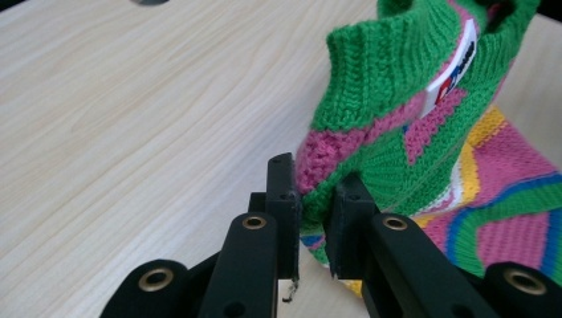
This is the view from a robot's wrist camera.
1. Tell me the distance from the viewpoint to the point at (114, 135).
21.9 centimetres
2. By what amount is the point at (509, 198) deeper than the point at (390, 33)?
12.5 centimetres
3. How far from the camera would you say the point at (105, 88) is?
24.2 centimetres
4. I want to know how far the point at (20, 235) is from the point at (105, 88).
12.6 centimetres
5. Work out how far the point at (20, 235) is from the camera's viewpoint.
18.1 centimetres
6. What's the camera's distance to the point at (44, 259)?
17.5 centimetres
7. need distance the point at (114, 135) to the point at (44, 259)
9.2 centimetres
